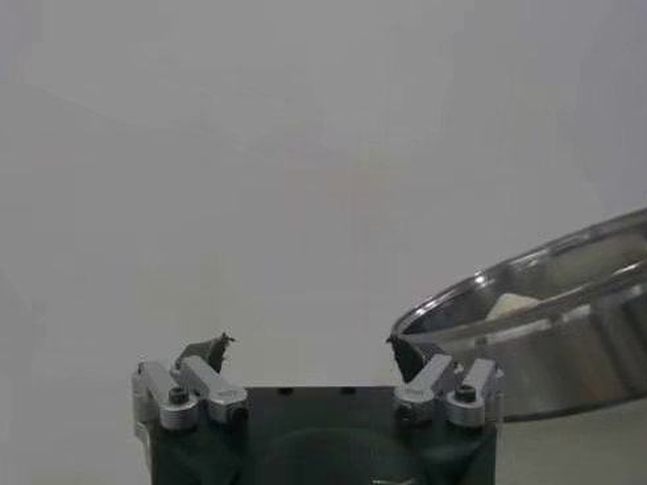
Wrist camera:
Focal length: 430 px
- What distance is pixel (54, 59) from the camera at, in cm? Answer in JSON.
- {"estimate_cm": 60.5}
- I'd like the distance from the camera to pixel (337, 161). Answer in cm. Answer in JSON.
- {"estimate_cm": 71.1}
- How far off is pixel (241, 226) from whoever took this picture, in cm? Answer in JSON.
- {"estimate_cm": 67.1}
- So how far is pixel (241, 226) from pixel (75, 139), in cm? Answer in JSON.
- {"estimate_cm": 27.8}
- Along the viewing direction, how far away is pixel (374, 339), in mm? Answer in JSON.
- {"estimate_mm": 696}
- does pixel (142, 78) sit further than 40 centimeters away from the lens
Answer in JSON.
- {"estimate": true}
